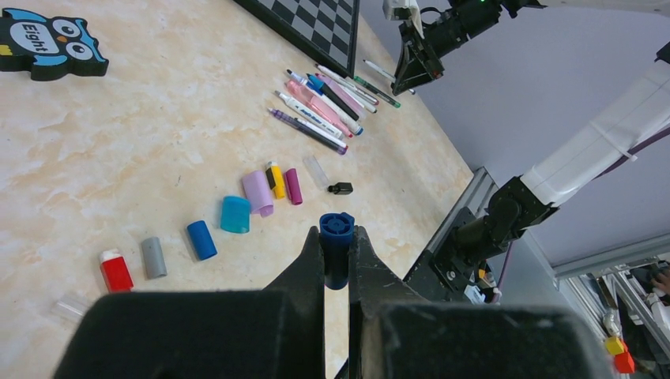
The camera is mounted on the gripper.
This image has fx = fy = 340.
Camera distance of the point at [178, 159]?
[A] 31.4 centimeters [B] 55.6 centimeters
A
Give me the depth of the point at [156, 75].
[A] 21.6 centimeters [B] 33.8 centimeters
B
How far into the scene is the point at [92, 51], counting from the camera?
[A] 28.6 centimeters [B] 48.7 centimeters
A
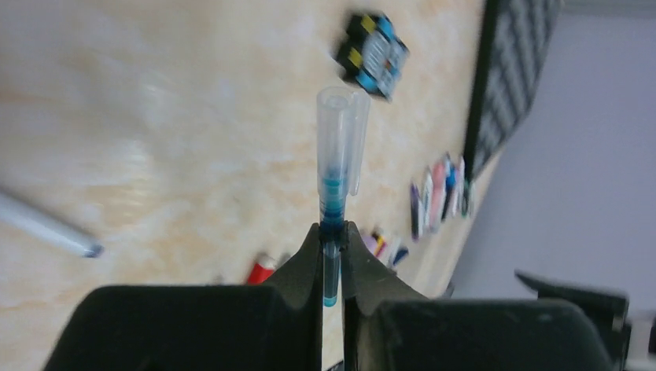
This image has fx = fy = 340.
Camera distance of the point at [491, 84]?
[A] 5.2 centimeters [B] 10.9 centimeters [C] 48.2 centimeters [D] 23.0 centimeters
C
Give me the depth of the point at [68, 211].
[A] 15.8 centimeters [B] 3.7 centimeters [C] 1.8 centimeters [D] 7.7 centimeters
A
How far into the scene is the point at [275, 312], counting from the camera?
[A] 1.9 centimeters [B] 3.5 centimeters [C] 1.0 centimeters
B
